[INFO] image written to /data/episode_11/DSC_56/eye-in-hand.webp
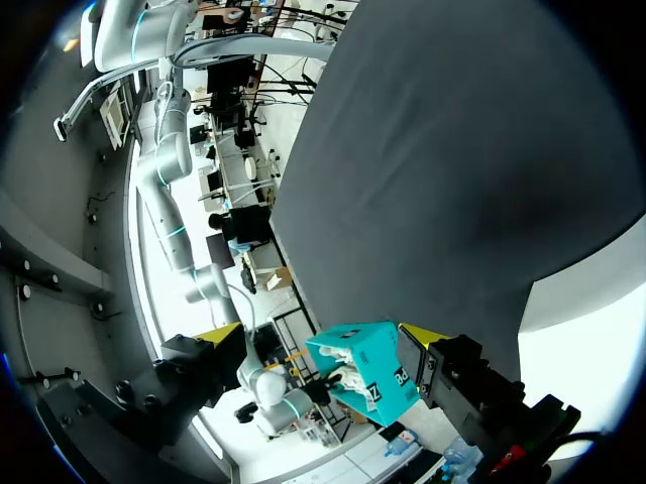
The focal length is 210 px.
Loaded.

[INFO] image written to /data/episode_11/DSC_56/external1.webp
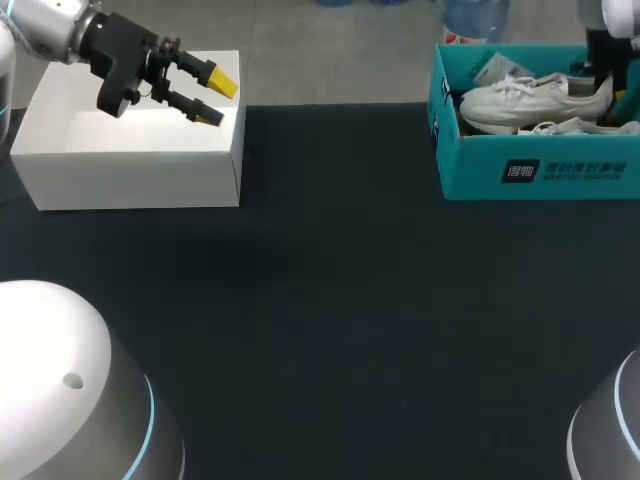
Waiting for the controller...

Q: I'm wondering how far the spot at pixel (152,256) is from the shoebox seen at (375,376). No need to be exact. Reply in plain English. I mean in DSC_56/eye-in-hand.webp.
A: About 381 cm, straight-line.
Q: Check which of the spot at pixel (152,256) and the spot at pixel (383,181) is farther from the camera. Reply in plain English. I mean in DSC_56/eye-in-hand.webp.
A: Probably the spot at pixel (152,256).
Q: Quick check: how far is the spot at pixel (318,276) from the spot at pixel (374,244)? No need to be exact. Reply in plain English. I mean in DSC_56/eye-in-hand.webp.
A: Around 40 cm, point to point.
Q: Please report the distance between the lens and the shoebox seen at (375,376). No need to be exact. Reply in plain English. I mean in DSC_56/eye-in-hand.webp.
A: 46 cm or so.
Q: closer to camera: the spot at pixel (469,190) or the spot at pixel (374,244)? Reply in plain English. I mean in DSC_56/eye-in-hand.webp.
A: The spot at pixel (469,190), I think.
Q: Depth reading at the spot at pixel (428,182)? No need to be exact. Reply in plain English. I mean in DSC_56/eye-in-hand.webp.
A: Estimated at 34 cm.
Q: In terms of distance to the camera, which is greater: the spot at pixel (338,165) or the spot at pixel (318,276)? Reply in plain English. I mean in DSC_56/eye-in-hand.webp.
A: The spot at pixel (318,276), it's more distant.
